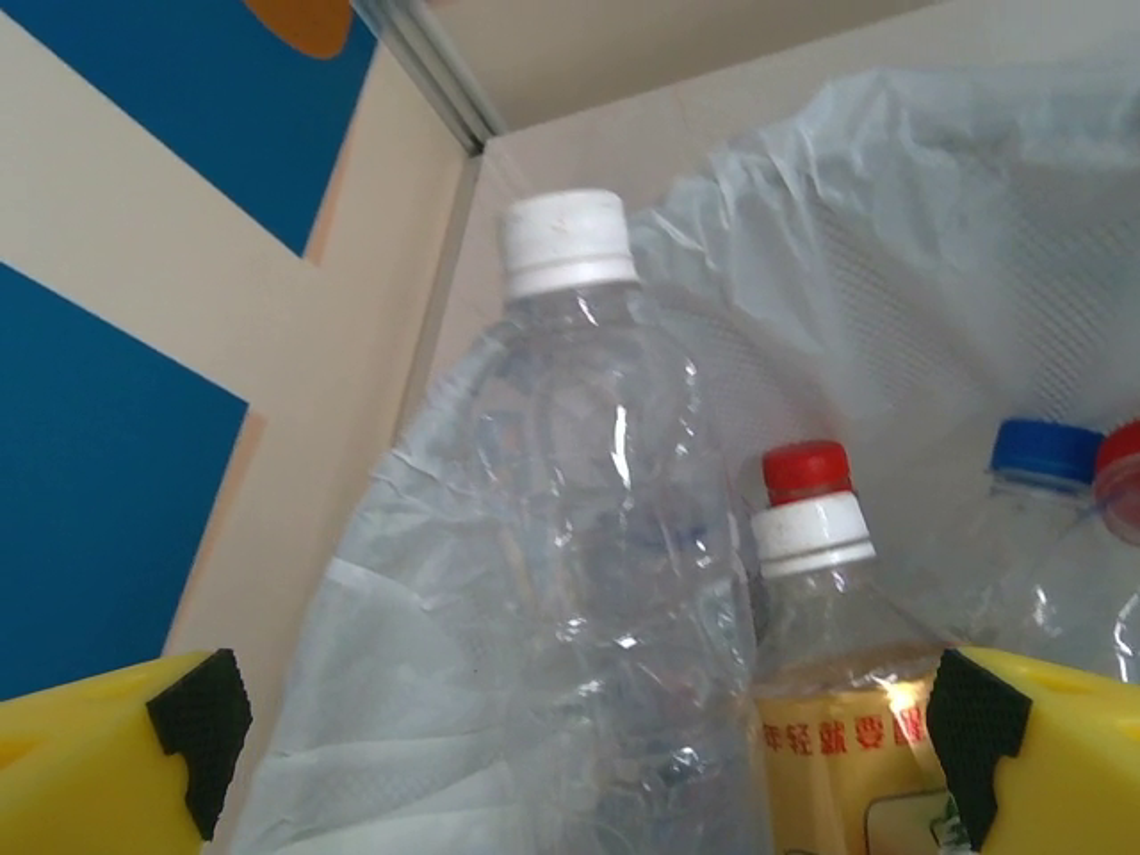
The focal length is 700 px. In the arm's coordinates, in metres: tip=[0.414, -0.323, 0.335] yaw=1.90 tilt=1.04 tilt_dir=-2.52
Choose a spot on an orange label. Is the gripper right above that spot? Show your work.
Orange label: pixel (846, 770)
Spot straight below the gripper: (771, 749)
Offset right in the picture ≈ 0.018 m
Offset up in the picture ≈ -0.005 m
Picture right, in the arm's axes = (cos(yaw), sin(yaw)) = (cos(1.90), sin(1.90)) = (-0.323, 0.946)
Picture up, in the arm's axes = (-sin(yaw), cos(yaw)) = (-0.946, -0.323)
Move = offset right * picture right + offset up * picture up = 0.018 * (-0.323, 0.946) + (-0.005) * (-0.946, -0.323) = (-0.001, 0.019) m
New position = tip + move = (0.414, -0.323) + (-0.001, 0.019) = (0.413, -0.304) m
Distance to move = sqrt((-0.001)^2 + 0.019^2) = 0.019 m
Lined up (within 0.02 m)? 0.019 < 0.02, so yes
